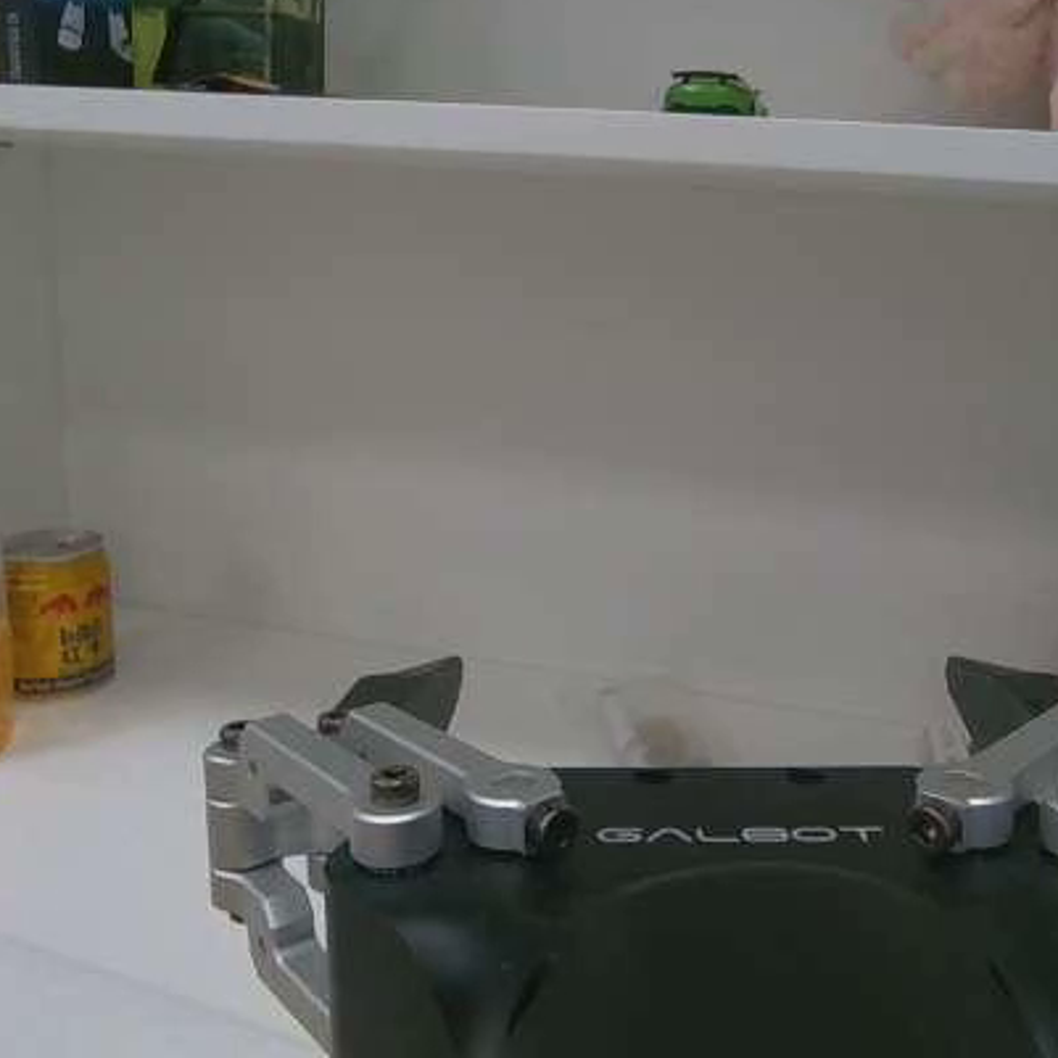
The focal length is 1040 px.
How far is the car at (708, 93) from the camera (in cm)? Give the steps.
True size ≈ 3.9 cm
Opposite edges: (666, 93), (758, 93)
Size in pixels = 758 - 666 = 92 px
Depth = focal length × true size / size in pixels = 1040 × 3.9 / 92 = 44.1 cm
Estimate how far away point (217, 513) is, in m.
0.735
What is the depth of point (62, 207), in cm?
71.3
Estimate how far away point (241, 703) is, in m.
0.634
